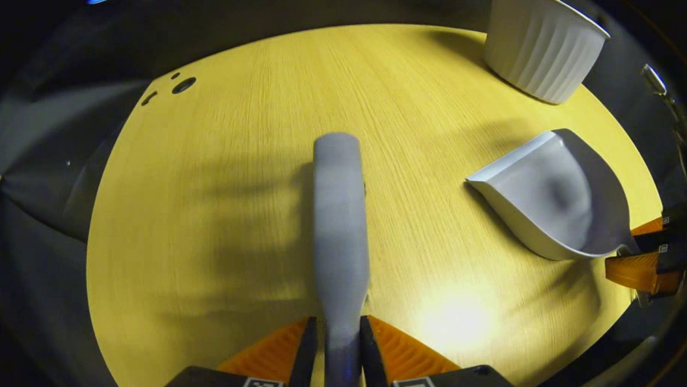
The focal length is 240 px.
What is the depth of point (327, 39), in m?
0.335
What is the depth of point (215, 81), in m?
0.317
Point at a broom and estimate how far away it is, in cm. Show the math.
Position in the image: (341, 223)
Edge pixels: (318, 298), (365, 296)
Span in the image = sqrt((365 - 318)**2 + (298 - 296)**2) = 47 px
Actual span ~ 2.6 cm
Distance from the camera = focal length * actual span / span in the image = 240 * 2.6 / 47 = 13.3 cm
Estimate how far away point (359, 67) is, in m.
0.290
